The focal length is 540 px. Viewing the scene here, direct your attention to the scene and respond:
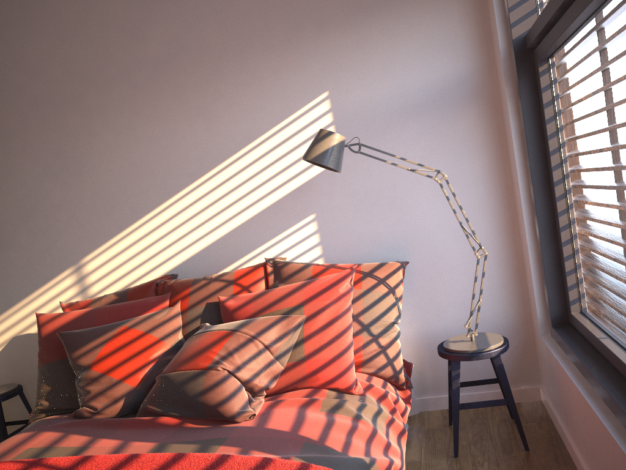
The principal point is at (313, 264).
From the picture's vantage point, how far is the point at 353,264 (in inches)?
114

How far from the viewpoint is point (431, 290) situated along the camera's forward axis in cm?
301

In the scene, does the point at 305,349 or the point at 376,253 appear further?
the point at 376,253

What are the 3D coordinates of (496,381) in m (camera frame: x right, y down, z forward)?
(0.93, 0.59, 2.75)

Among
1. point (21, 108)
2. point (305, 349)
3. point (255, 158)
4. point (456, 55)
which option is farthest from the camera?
point (21, 108)

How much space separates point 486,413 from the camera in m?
2.93

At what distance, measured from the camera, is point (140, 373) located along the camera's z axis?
2.51 m

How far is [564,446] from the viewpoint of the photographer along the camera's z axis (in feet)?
8.05

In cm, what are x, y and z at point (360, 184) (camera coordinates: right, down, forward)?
(26, -44, 300)

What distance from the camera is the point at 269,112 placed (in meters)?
3.04

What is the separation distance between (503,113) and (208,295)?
5.94ft

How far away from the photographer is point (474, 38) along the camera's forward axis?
2771mm

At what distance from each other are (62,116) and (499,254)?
2.70 meters

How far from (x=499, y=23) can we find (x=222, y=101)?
4.95 ft

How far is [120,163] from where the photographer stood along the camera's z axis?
10.8 ft

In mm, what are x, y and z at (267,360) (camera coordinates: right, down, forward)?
(-193, 404, 2299)

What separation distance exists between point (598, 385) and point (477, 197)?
4.06 ft

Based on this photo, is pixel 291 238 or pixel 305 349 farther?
pixel 291 238

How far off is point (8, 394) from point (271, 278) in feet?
6.01

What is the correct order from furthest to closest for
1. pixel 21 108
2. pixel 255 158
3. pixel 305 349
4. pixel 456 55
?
pixel 21 108, pixel 255 158, pixel 456 55, pixel 305 349

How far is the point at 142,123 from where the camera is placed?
3209 mm

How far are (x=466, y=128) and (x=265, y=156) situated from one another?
1.11m
